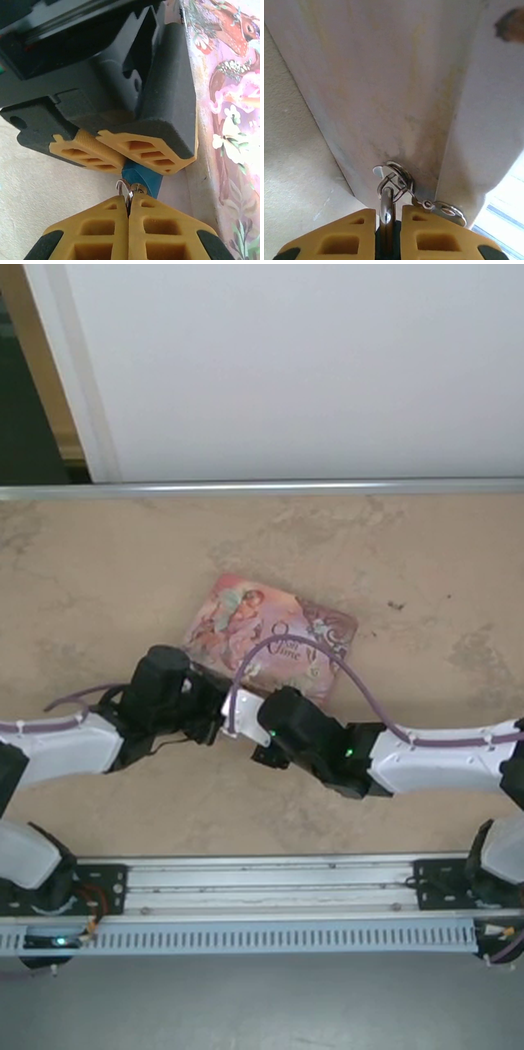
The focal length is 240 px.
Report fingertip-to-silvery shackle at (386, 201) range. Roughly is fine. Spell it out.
thirteen millimetres
